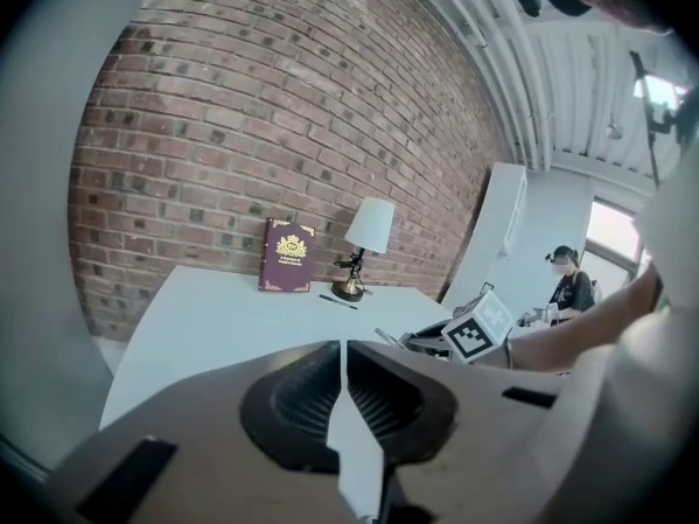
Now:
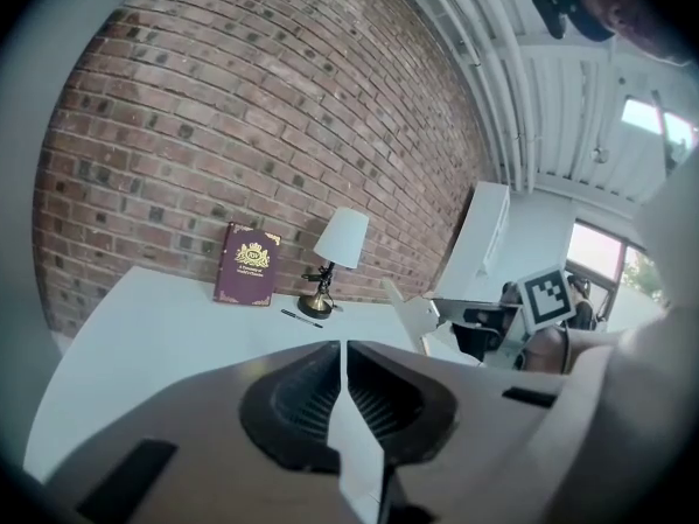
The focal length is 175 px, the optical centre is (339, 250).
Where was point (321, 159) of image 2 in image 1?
[345, 153]
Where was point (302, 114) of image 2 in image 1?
[325, 112]
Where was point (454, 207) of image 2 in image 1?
[472, 189]
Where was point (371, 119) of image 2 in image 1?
[388, 111]
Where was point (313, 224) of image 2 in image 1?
[341, 215]
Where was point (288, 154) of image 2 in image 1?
[315, 151]
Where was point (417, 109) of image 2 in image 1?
[430, 96]
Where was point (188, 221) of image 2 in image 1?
[228, 219]
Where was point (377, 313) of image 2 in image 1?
[403, 296]
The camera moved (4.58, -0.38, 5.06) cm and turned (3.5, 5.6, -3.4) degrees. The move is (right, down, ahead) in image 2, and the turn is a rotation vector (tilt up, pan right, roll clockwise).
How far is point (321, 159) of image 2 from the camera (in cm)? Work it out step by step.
Match in image 1: (345, 153)
Lens distortion: too large to triangulate
Depth by eye: about 56.1 cm
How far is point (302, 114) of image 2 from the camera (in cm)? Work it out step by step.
Match in image 1: (325, 112)
Lens distortion: too large to triangulate
Depth by eye: about 47.1 cm
